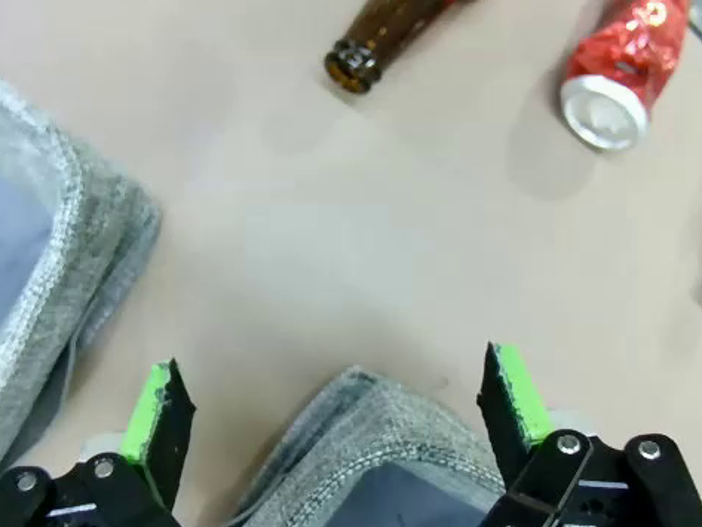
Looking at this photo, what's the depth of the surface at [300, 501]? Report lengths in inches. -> 5.9in
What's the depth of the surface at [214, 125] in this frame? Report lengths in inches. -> 9.8in
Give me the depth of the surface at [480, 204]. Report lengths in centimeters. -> 27.2cm
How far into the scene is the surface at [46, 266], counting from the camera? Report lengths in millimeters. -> 136mm
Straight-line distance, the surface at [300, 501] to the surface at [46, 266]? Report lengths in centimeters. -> 10.1cm
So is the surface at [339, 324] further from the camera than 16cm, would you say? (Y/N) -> Y
